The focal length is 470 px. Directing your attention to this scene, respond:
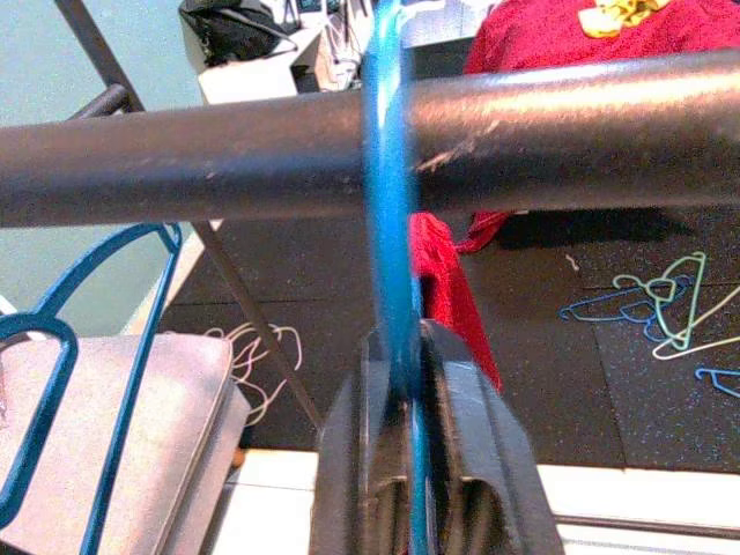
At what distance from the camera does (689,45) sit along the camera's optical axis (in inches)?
43.07

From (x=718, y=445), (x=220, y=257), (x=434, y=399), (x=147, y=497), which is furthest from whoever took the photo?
(x=718, y=445)

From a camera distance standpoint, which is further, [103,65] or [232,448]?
[232,448]

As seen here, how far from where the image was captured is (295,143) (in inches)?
3.22

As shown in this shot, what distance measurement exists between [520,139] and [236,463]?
3.906ft

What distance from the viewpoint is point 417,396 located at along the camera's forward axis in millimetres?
79

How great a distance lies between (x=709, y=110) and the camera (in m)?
0.08

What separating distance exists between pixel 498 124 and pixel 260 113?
1.68 inches

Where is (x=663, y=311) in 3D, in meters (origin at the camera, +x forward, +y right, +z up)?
(1.171, 0.742, -0.103)

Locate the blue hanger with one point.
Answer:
[391,230]

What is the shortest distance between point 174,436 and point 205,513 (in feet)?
0.70

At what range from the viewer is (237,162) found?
0.286 ft

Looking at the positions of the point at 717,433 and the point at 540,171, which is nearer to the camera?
the point at 540,171

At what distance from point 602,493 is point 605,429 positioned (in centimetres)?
13.8

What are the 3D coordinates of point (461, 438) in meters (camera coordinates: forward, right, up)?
(0.069, 0.014, -0.025)

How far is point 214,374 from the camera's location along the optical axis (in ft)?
2.87

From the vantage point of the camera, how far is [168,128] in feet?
0.30

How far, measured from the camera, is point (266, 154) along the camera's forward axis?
85 mm
